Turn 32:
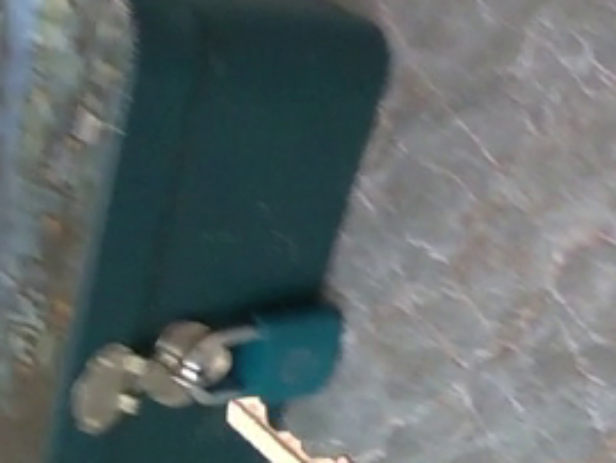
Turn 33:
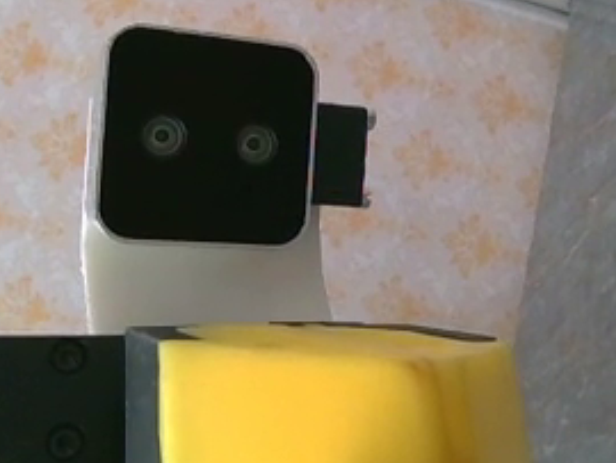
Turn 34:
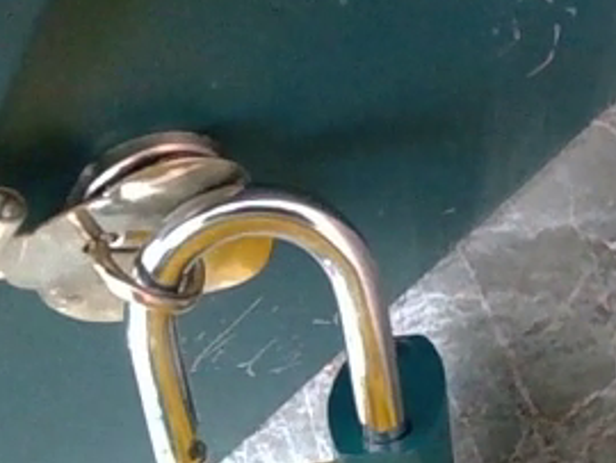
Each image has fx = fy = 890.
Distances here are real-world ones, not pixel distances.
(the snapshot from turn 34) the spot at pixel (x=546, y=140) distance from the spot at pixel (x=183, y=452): 2 inches
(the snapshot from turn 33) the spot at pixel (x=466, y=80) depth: 33 inches
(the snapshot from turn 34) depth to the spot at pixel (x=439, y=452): 3 inches
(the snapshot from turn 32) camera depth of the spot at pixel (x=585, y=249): 7 inches
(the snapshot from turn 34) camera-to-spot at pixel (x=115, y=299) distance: 3 inches
